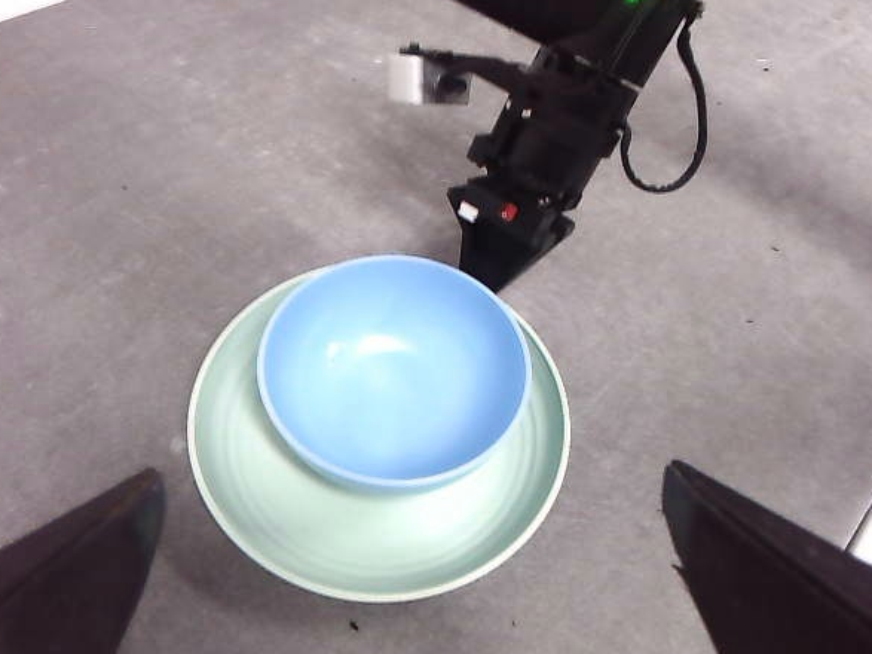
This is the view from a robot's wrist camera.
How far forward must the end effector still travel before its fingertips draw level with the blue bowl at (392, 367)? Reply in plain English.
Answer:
The blue bowl at (392, 367): 0.243 meters.
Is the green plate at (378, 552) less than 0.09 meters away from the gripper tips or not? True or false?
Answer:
false
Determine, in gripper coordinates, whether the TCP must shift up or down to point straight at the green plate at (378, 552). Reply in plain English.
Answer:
Go down.
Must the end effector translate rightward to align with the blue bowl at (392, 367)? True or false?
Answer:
false
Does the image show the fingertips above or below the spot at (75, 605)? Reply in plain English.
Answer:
In the image, the fingertips are above the spot at (75, 605).
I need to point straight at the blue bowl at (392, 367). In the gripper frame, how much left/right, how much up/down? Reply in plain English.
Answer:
You'd move 0.015 meters left and 0.087 meters down.
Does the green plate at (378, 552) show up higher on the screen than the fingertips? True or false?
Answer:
False.
